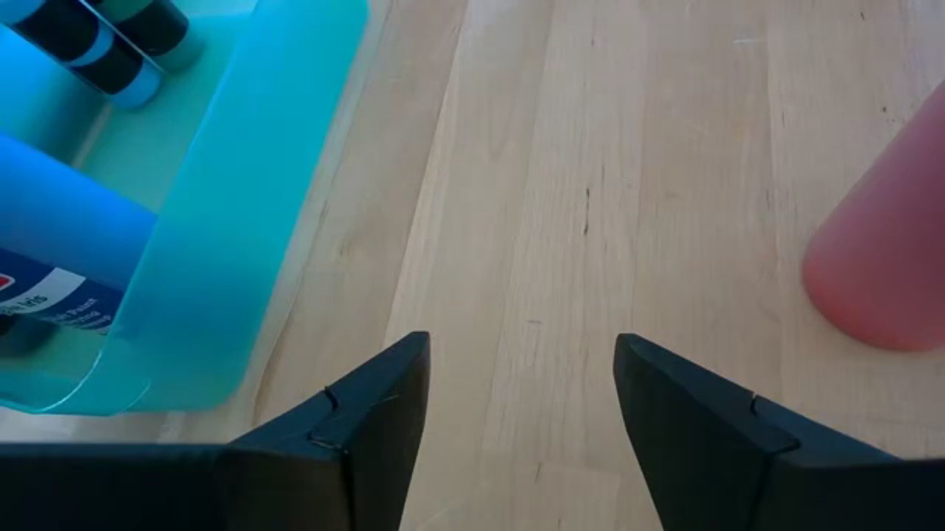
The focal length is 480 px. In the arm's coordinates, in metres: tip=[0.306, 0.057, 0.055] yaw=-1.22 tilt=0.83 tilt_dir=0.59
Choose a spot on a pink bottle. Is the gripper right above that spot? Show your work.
Pink bottle: at (886, 251)
Where the gripper would land: (552, 403)
Offset right in the picture: about 0.090 m
Offset up in the picture: about 0.026 m
Picture right, in the arm's axes = (cos(yaw), sin(yaw)) = (cos(-1.22), sin(-1.22)) = (0.344, -0.939)
Picture up, in the arm's axes = (-sin(yaw), cos(yaw)) = (0.939, 0.344)
Move = offset right * picture right + offset up * picture up = 0.090 * (0.344, -0.939) + 0.026 * (0.939, 0.344) = (0.055, -0.076) m
New position = tip + move = (0.306, 0.057) + (0.055, -0.076) = (0.361, -0.019) m
Distance to move = sqrt(0.055^2 + (-0.076)^2) = 0.094 m
Lined up (within 0.02 m)? 0.094 >= 0.02, so no
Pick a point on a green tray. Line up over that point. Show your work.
Green tray: at (223, 221)
Where the gripper would land: (552, 403)
Offset right in the picture: about -0.113 m
Offset up in the picture: about 0.064 m
Picture right, in the arm's axes = (cos(yaw), sin(yaw)) = (cos(-1.22), sin(-1.22)) = (0.344, -0.939)
Picture up, in the arm's axes = (-sin(yaw), cos(yaw)) = (0.939, 0.344)
Move = offset right * picture right + offset up * picture up = -0.113 * (0.344, -0.939) + 0.064 * (0.939, 0.344) = (0.021, 0.128) m
New position = tip + move = (0.306, 0.057) + (0.021, 0.128) = (0.327, 0.185) m
Distance to move = sqrt(0.021^2 + 0.128^2) = 0.130 m
Lined up before the move (within 0.02 m)? 0.130 >= 0.02, so no
